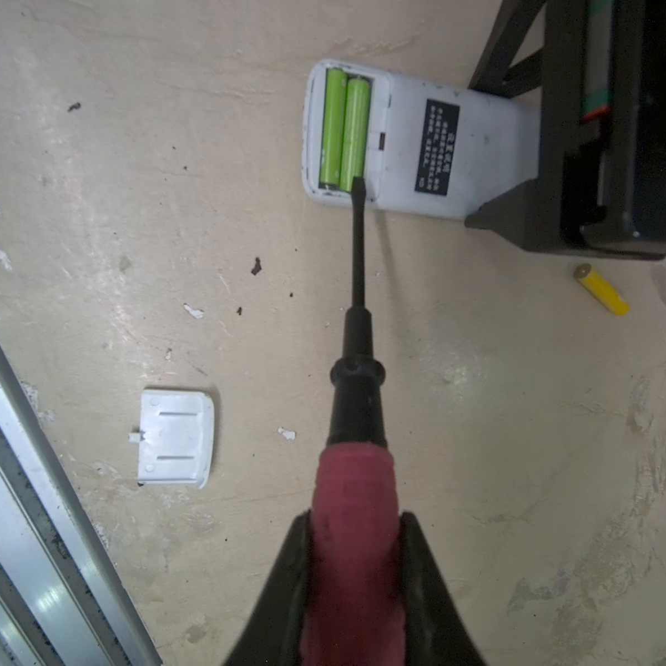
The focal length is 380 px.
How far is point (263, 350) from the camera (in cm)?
19.7
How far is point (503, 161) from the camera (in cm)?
18.4
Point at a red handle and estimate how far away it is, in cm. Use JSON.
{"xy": [355, 614], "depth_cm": 7.1}
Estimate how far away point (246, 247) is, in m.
0.18
